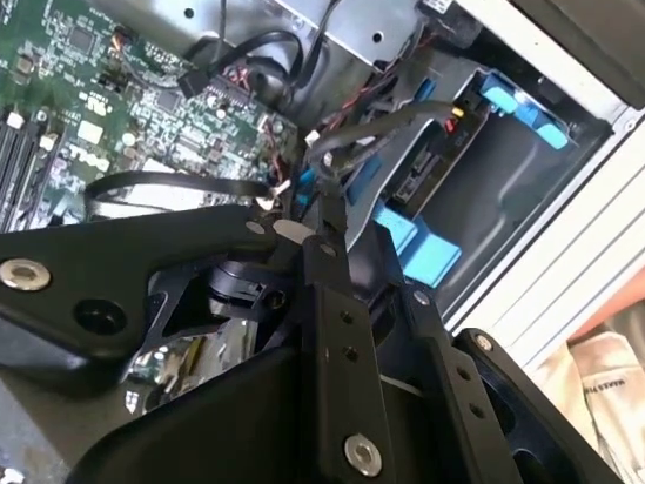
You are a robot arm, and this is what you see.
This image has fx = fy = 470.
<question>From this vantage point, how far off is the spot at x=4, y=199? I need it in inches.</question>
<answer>12.5 inches.</answer>
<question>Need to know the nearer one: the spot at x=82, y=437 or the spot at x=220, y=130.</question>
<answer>The spot at x=82, y=437.</answer>
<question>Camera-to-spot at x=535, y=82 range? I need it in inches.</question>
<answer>7.9 inches.</answer>
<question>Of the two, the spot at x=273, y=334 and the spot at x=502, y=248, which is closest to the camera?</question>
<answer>The spot at x=273, y=334.</answer>
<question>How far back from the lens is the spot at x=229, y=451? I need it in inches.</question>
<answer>2.5 inches.</answer>
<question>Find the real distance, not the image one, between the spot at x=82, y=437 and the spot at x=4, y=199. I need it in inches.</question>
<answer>12.7 inches.</answer>
